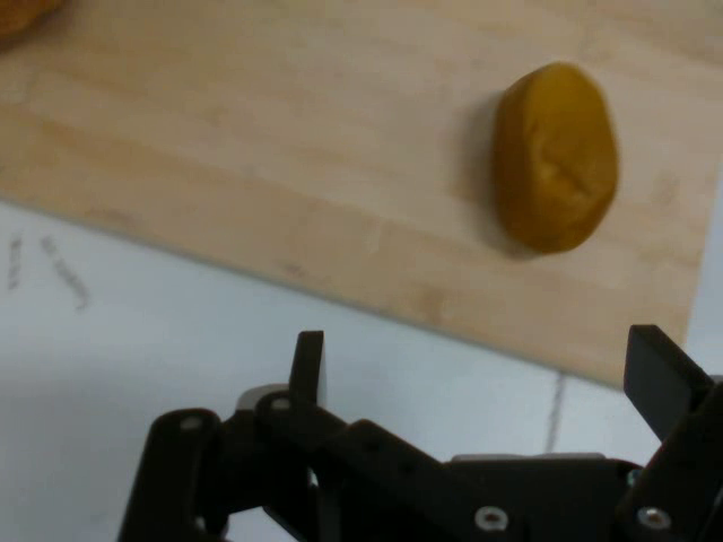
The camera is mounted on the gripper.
need distance the spot at pixel 70,181 to the spot at pixel 601,130
I need it in meters.
0.258
What depth would a depth sensor at the camera report for the spot at pixel 697,59? I need it in meters.
0.385
Work out how far the spot at pixel 70,181 is from the camera's viewpoint. I need it in meters.
0.341
